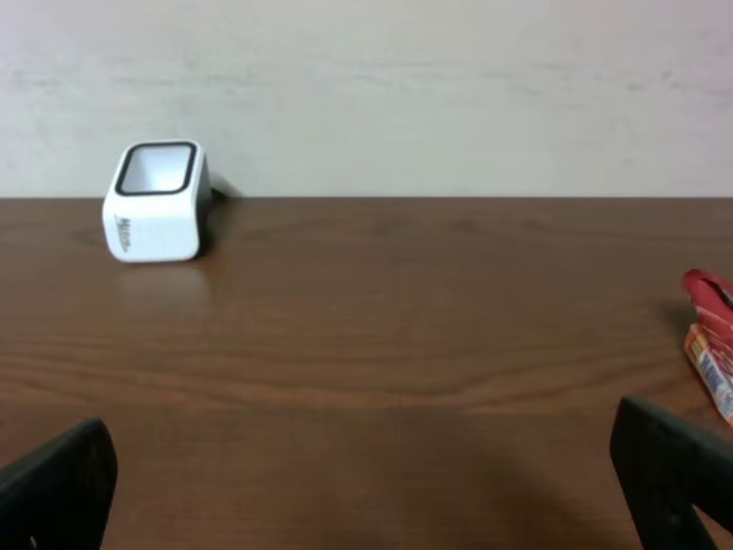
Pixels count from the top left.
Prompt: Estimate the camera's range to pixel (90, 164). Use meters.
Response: 0.592

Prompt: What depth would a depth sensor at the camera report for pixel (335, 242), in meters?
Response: 0.518

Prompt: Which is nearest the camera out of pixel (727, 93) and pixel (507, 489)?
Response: pixel (507, 489)

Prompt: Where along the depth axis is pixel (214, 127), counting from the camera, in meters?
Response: 0.567

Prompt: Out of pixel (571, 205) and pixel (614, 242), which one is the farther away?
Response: pixel (571, 205)

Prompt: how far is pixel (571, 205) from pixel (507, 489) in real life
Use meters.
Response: 0.417

